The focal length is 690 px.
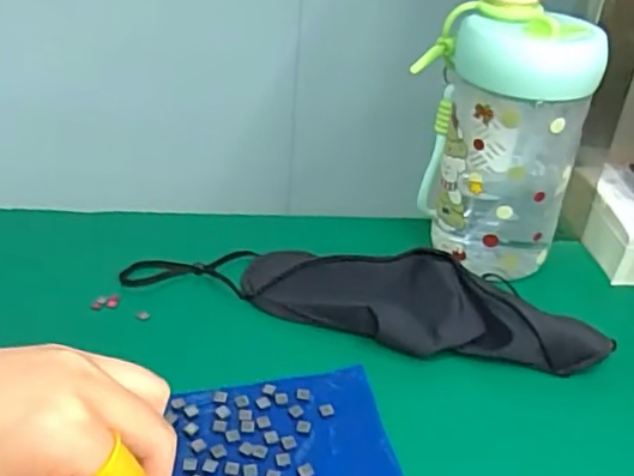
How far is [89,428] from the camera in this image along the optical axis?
0.229 metres

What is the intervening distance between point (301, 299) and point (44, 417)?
8.02 inches

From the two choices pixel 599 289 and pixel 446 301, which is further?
pixel 599 289

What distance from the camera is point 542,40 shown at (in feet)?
1.265

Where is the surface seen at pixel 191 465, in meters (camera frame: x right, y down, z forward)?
(-0.058, 0.106, 0.318)

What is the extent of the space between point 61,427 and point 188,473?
104 mm

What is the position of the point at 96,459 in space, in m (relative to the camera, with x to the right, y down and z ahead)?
(-0.074, 0.075, 0.231)

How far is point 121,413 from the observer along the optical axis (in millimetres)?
249

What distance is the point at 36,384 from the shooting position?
0.764ft

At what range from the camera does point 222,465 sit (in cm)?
31.9

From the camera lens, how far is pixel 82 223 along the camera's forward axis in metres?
0.499

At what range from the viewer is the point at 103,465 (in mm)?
232

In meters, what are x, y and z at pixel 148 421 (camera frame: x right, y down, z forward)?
(-0.063, 0.068, 0.256)

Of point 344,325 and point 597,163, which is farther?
point 597,163

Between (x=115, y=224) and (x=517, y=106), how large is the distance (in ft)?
0.956

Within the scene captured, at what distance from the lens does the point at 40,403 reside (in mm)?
228

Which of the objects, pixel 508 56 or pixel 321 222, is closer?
pixel 508 56

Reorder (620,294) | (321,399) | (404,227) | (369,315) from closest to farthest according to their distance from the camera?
1. (321,399)
2. (369,315)
3. (620,294)
4. (404,227)

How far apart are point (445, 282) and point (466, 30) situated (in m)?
0.150

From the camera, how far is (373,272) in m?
0.419

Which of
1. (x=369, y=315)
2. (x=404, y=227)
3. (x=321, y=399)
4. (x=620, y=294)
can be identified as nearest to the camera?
(x=321, y=399)

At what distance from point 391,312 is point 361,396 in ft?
0.199

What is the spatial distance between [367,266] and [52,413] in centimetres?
23.2
